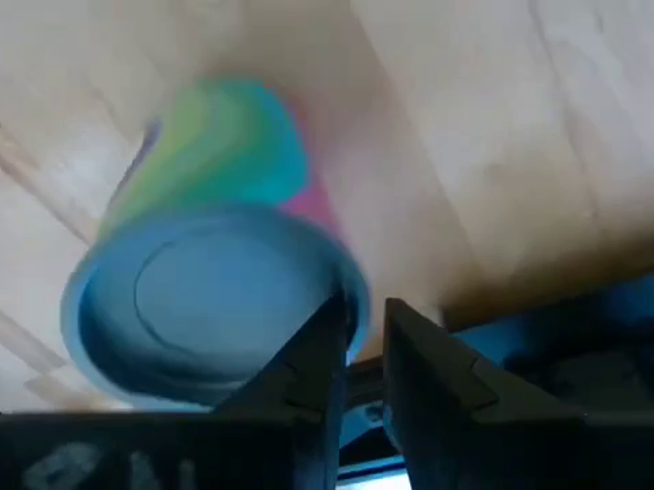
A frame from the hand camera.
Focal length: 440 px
From the lens, the green-labelled can located at x=213, y=259 is about 11 centimetres away.
Between point x=156, y=89 and point x=226, y=338, the nearer to the camera turns out to be point x=226, y=338.
The additional distance from the camera to point x=316, y=29, beyond point x=161, y=444, is 11 centimetres.
Of point x=169, y=45 and point x=218, y=217, the one sitting further away is point x=169, y=45.
Measured from the camera, point x=45, y=19 is 15 centimetres away.
The estimated distance from point x=169, y=45 to the green-labelled can located at x=213, y=259 is 9 centimetres.
